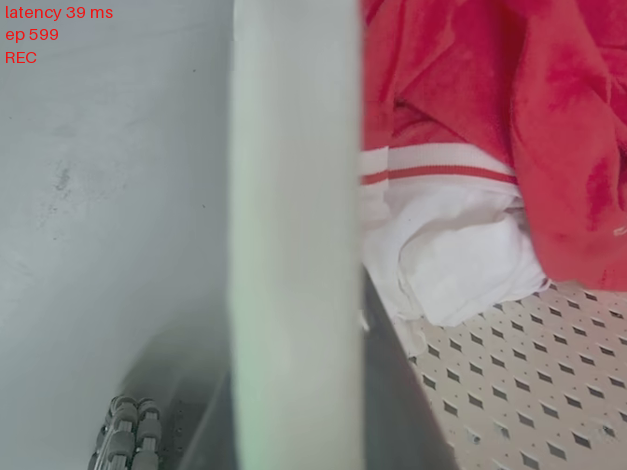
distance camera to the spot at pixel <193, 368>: 19 inches
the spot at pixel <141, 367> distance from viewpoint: 18 inches
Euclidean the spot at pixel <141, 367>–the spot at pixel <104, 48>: 12 inches
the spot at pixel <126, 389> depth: 18 inches
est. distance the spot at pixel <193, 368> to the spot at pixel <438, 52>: 16 inches
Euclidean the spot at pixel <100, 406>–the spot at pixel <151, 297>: 5 inches
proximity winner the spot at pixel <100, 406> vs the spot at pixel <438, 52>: The spot at pixel <438, 52>
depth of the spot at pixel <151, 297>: 18 inches
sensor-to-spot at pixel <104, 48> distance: 15 inches
